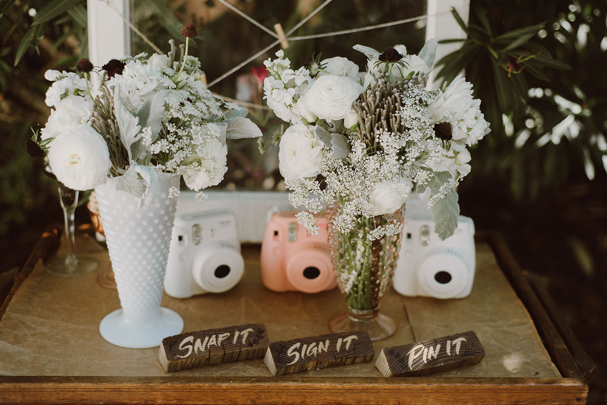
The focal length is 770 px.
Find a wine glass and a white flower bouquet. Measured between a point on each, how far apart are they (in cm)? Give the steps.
Wine glass: at (70, 256), depth ~ 118.7 cm
White flower bouquet: at (371, 159), depth ~ 90.2 cm
Difference in the image plane ~ 45.6 cm
Depth difference = 118.7 - 90.2 = 28.5 cm
Total distance = sqrt(difference in the image plane**2 + depth difference**2) = sqrt(45.6**2 + 28.5**2) = 53.8 cm
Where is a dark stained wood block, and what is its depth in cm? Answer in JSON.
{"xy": [431, 356], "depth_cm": 94.7}
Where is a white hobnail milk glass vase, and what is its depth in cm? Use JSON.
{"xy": [139, 264], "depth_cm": 97.8}
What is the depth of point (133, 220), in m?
0.945
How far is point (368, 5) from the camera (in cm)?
118.7
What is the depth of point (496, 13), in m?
1.404
